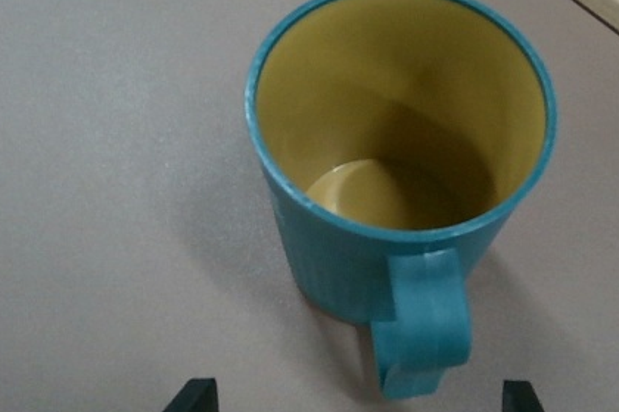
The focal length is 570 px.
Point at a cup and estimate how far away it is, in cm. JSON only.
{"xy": [401, 116], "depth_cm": 21.8}
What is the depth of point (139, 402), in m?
0.20
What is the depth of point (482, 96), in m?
0.19
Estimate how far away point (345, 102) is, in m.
0.21
